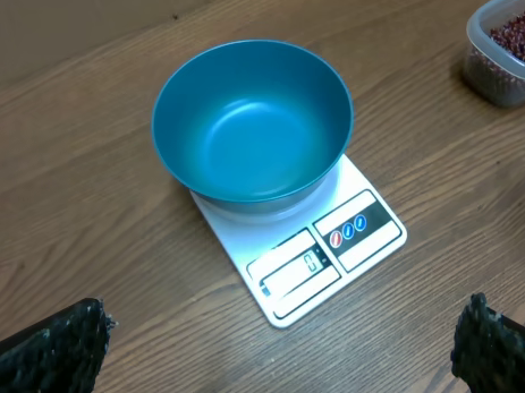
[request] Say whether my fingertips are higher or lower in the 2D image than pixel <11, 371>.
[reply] In the 2D image, the fingertips appear higher than pixel <11, 371>.
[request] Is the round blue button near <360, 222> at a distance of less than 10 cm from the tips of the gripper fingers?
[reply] No.
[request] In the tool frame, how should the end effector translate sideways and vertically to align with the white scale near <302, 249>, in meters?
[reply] The alignment correction needed for the white scale near <302, 249> in the gripper's frame is 0.014 m to the right and 0.125 m down.
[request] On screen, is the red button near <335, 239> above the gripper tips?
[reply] Yes.
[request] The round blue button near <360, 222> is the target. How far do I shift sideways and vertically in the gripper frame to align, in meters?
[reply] Aligning the claw with the round blue button near <360, 222> in the end effector's frame takes 0.069 m to the right and 0.109 m down.
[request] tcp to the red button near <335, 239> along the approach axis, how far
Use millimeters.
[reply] The approach-axis offset between the TCP and the red button near <335, 239> is 216 mm.
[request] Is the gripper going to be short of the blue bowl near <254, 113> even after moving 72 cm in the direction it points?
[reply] No.
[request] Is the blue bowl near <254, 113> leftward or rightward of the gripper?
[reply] In the photo, the blue bowl near <254, 113> is found to the left of the gripper.
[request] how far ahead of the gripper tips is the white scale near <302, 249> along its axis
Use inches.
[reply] Along the tool axis, the white scale near <302, 249> sits beyond the tool tip by 8.2 in.
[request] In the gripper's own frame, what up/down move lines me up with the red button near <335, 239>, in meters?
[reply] The gripper's vertical error to the red button near <335, 239>, expressed in its own frame, is 0.120 m down.
